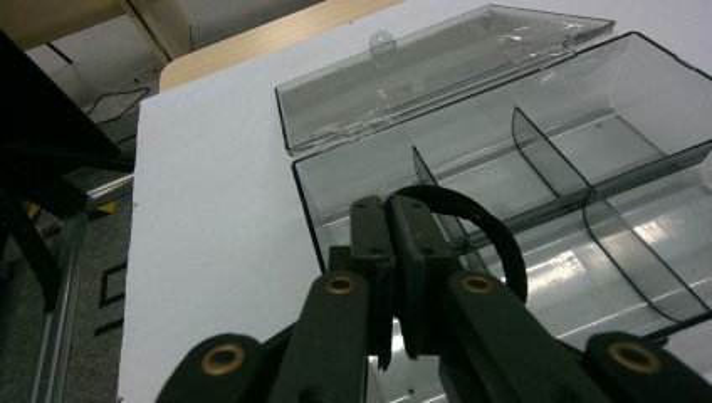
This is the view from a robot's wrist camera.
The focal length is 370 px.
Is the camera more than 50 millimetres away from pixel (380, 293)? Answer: Yes
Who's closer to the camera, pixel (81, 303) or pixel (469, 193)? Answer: pixel (469, 193)
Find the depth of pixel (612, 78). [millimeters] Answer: 194
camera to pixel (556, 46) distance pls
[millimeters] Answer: 182
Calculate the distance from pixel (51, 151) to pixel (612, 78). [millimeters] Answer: 1316
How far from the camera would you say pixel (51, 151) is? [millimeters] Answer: 1034
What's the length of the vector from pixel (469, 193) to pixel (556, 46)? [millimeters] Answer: 86
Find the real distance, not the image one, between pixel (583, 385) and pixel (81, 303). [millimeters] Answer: 1307
